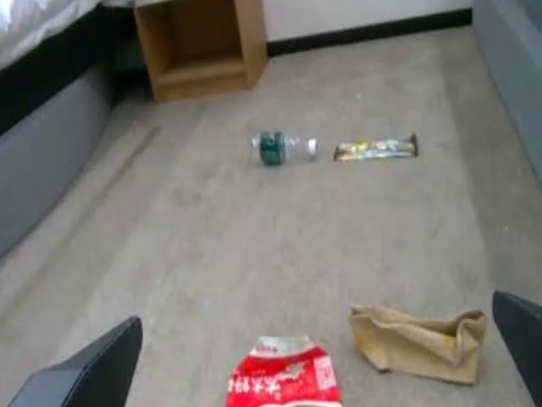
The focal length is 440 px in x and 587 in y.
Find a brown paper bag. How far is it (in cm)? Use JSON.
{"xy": [419, 344], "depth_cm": 60.4}
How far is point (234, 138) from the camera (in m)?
1.327
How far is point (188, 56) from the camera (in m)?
1.830
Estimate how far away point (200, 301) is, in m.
0.819
